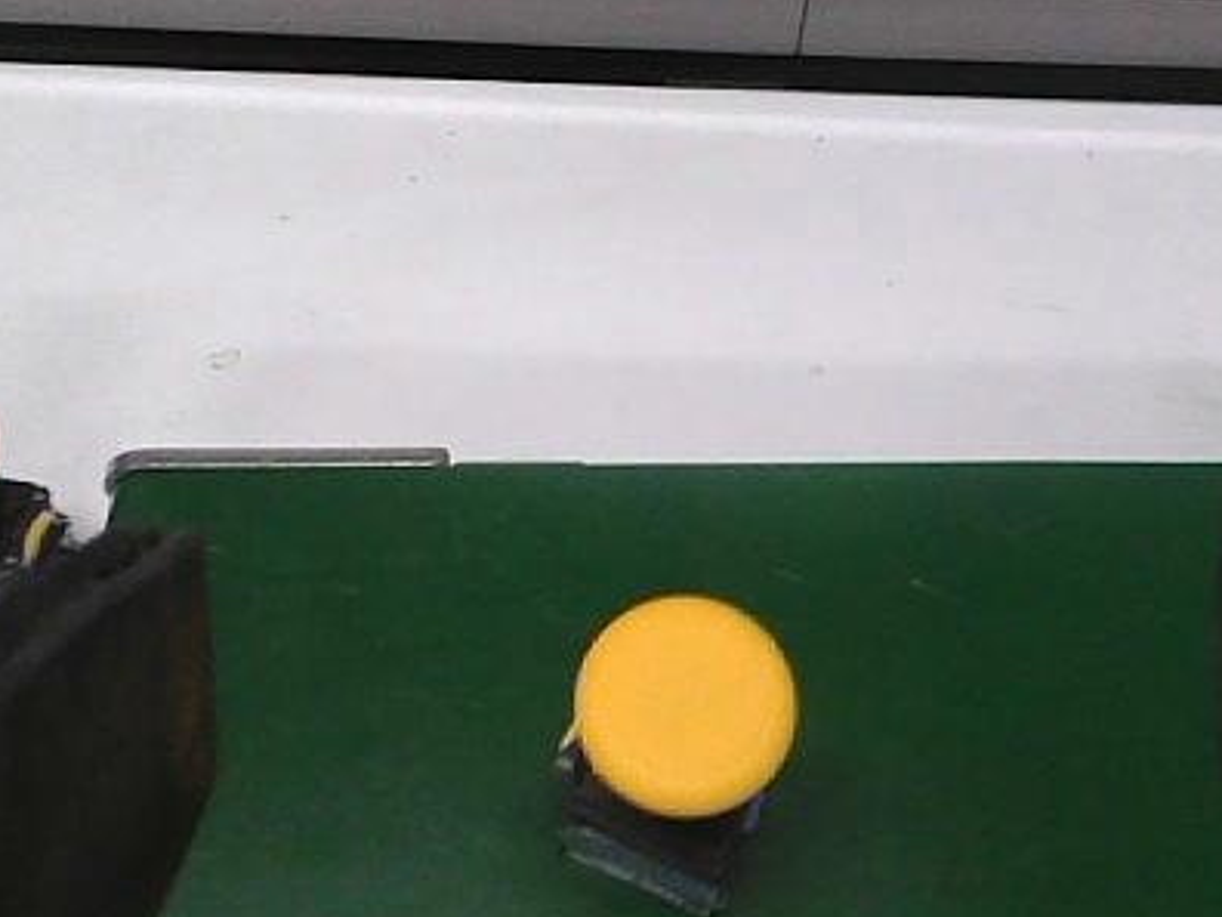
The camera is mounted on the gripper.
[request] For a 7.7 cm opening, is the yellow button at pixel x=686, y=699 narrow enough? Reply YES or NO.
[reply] YES
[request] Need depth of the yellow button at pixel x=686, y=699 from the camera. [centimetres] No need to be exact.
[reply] 27
